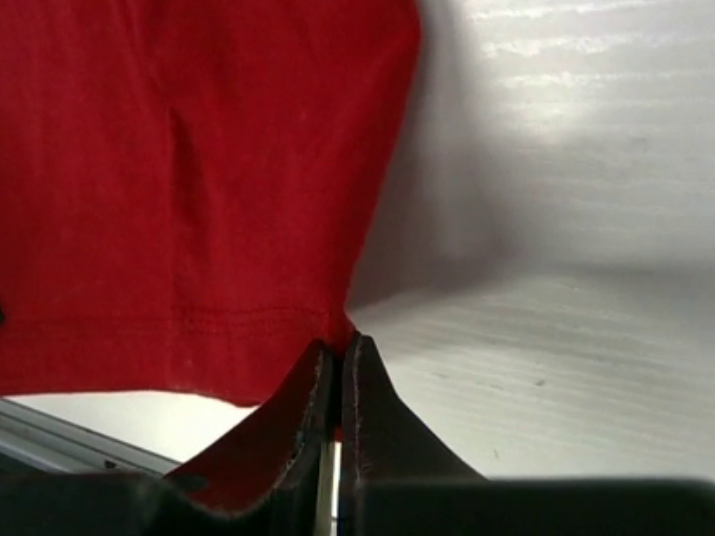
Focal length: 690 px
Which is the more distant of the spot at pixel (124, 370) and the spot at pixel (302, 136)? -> the spot at pixel (124, 370)
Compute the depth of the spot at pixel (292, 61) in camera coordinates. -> about 6.8 inches
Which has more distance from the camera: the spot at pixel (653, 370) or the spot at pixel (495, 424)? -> the spot at pixel (495, 424)
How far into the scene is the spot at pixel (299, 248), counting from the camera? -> about 7.4 inches
